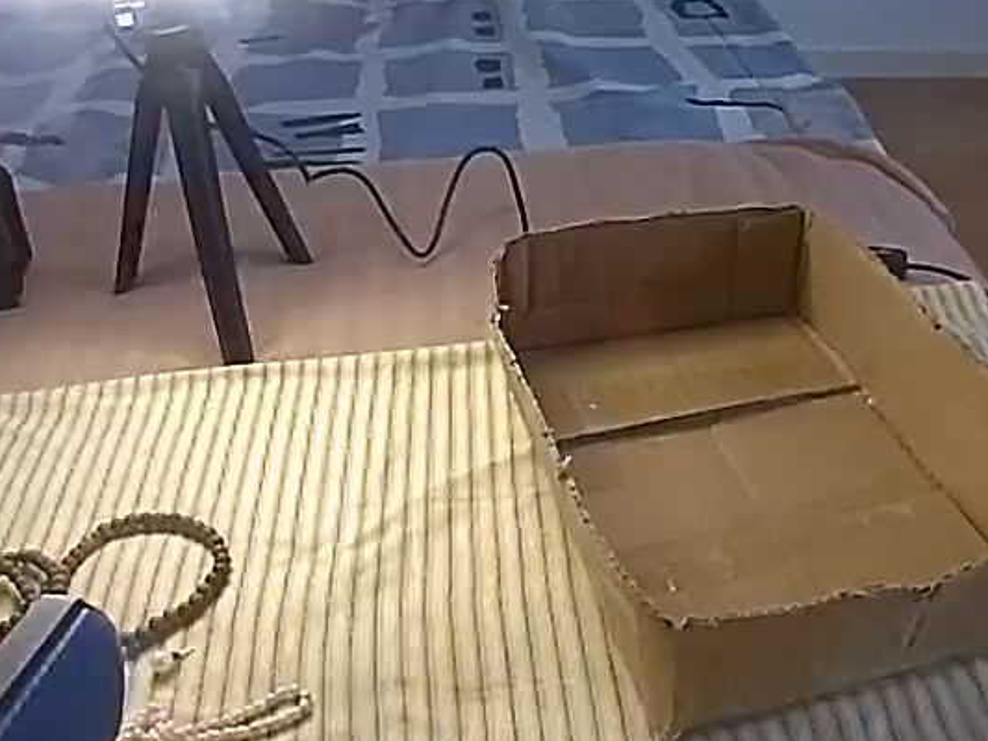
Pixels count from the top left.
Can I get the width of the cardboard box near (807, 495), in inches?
7.1 inches
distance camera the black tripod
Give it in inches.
22.0 inches
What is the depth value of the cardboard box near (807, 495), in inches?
18.3 inches
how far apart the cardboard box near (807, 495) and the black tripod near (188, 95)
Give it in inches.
14.2 inches
